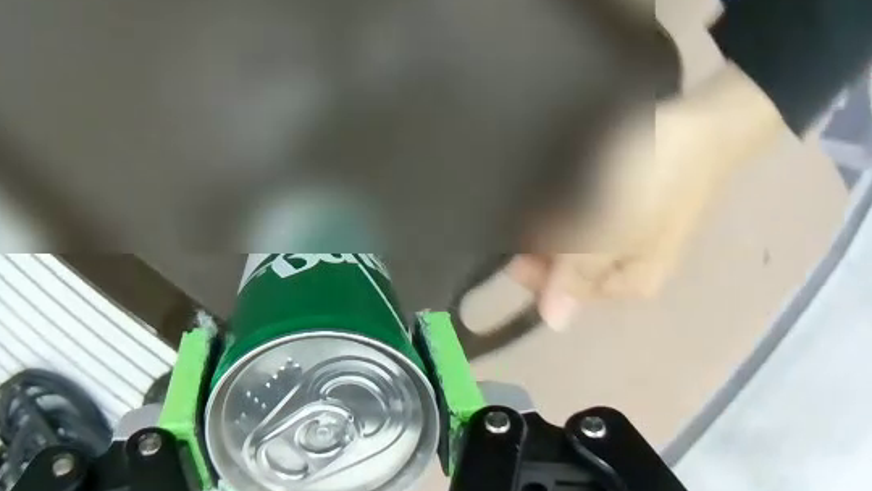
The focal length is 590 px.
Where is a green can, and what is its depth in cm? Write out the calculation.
Position in the image: (322, 412)
Opposite edges: (212, 386), (430, 386)
Apparent span = 430 − 212 = 218 px
Actual span ≈ 4.3 cm
Depth = focal length × actual span ÷ apparent span = 590 × 4.3 ÷ 218 = 11.6 cm
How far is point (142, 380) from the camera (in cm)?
68.3
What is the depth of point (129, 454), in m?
0.093
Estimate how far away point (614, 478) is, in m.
0.084
